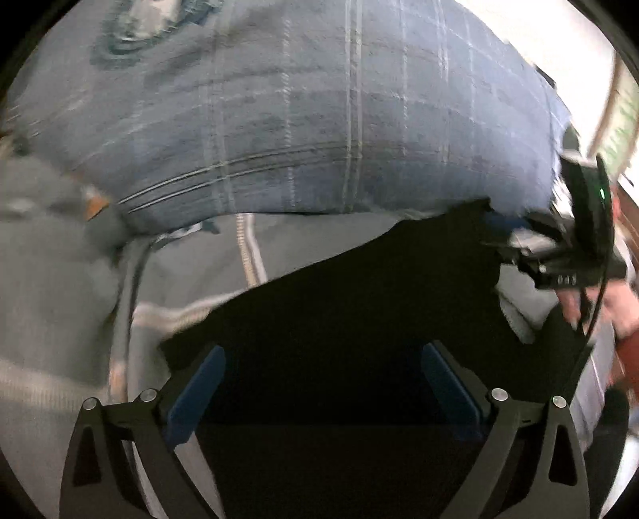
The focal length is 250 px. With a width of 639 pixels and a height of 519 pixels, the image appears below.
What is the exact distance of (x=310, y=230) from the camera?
302mm

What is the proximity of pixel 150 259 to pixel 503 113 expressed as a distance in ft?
2.189

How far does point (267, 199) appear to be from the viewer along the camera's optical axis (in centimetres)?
29.0

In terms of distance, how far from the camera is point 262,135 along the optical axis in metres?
0.243

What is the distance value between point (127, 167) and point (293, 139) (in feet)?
0.651

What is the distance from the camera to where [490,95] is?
1.017 feet

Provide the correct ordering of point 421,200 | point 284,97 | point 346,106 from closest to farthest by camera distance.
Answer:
point 284,97, point 346,106, point 421,200

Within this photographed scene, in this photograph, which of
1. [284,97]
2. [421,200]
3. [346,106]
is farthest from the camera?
[421,200]

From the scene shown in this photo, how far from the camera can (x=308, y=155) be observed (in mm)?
276

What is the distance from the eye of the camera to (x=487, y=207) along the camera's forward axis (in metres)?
0.393

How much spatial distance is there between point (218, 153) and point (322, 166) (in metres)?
0.129

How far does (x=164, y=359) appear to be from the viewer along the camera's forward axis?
0.157m

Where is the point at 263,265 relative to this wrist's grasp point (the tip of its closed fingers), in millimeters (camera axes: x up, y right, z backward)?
(43, -60, -118)

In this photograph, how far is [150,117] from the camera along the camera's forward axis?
0.178 meters

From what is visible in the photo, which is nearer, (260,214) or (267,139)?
(267,139)

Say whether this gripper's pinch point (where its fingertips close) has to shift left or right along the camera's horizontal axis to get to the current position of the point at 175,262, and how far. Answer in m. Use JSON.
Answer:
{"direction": "left", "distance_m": 0.149}

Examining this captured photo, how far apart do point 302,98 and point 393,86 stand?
13.4cm

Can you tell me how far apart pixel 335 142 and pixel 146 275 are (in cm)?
26.4

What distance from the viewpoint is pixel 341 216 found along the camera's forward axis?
34.2 centimetres

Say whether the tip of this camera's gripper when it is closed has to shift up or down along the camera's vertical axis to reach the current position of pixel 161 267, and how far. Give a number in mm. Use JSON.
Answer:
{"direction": "up", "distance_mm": 40}

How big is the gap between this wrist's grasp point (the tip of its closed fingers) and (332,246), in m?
0.170

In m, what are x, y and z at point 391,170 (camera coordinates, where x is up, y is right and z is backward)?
(0.150, 0.100, -0.332)

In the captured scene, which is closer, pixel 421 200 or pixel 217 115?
pixel 217 115

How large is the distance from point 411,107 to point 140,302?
410mm

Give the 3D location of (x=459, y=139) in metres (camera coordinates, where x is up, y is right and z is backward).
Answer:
(0.233, 0.238, -0.340)

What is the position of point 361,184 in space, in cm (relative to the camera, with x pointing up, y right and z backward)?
(12.4, 5.4, -33.3)
